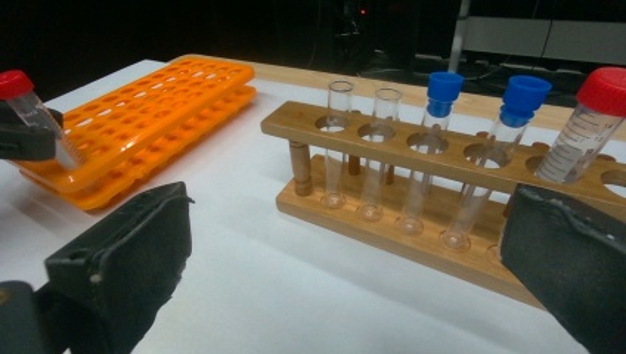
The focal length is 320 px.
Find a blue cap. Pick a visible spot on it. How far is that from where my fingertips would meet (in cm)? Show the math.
Where the fingertips would meet: pixel (337, 201), depth ≈ 11.2 cm
Blue cap: pixel (445, 81), depth ≈ 15.4 cm
Forward = object depth − fingertip depth = 15.4 − 11.2 = 4.2 cm
Right of the fingertips ≈ 5.6 cm
Down from the fingertips ≈ -5.5 cm
Distance = √(forward² + right² + down²) = √(4.2² + 5.6² + (-5.5)²) = 8.9 cm
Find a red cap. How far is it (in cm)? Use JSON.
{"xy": [601, 95], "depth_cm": 12.1}
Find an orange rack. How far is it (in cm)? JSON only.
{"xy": [138, 126], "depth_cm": 30.7}
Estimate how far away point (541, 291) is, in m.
0.076
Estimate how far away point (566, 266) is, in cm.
6.9
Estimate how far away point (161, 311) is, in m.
0.206
